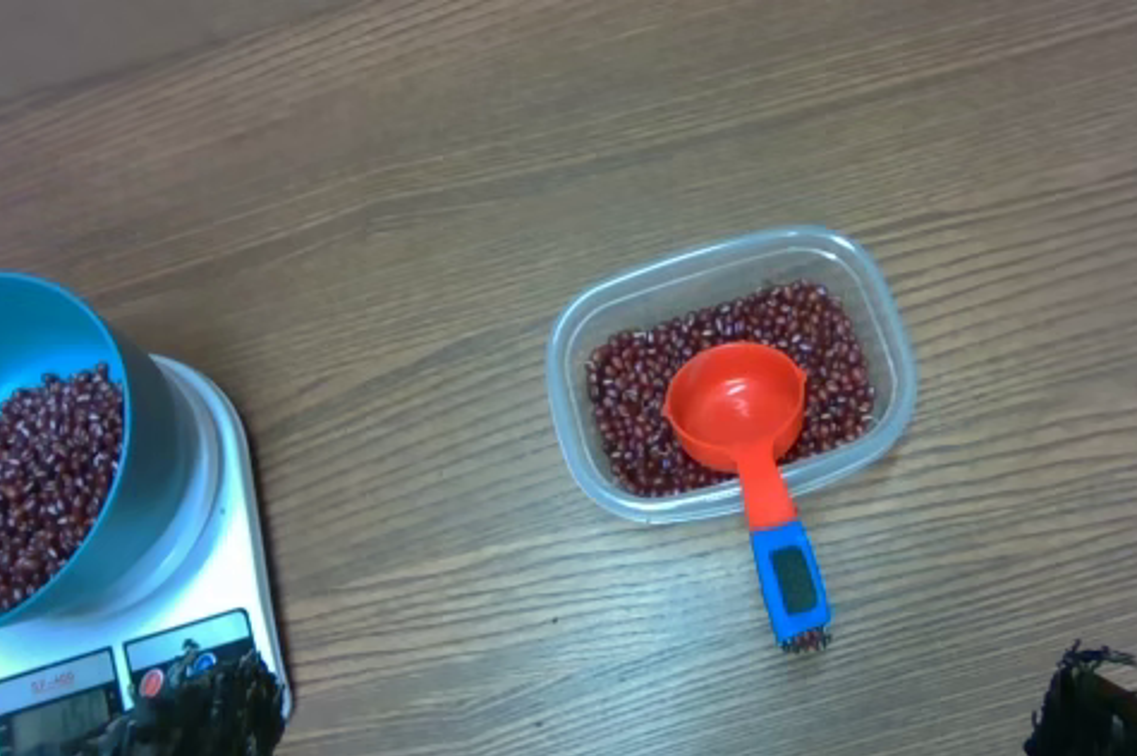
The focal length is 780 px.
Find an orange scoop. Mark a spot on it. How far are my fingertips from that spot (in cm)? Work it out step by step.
Where the fingertips would meet: at (664, 712), depth ≈ 9.5 cm
Orange scoop: at (733, 407), depth ≈ 38.1 cm
Ahead = object depth − fingertip depth = 38.1 − 9.5 = 28.6 cm
Right of the fingertips ≈ 3.3 cm
Down from the fingertips ≈ -4.4 cm
Total distance = √(ahead² + right² + down²) = √(28.6² + 3.3² + (-4.4)²) = 29.1 cm
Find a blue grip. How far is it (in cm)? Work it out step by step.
Pixel: (793, 584)
Edges: (775, 528), (805, 631)
Size in pixels = √((805 − 775)² + (631 − 528)²) = 107 px
Real size ≈ 4.1 cm
Distance = focal length × real size ÷ size in pixels = 780 × 4.1 ÷ 107 = 29.9 cm
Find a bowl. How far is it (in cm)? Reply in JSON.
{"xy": [707, 276], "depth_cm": 37.1}
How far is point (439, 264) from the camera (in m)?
0.456
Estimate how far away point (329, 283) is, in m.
0.460
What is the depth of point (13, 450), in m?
0.394
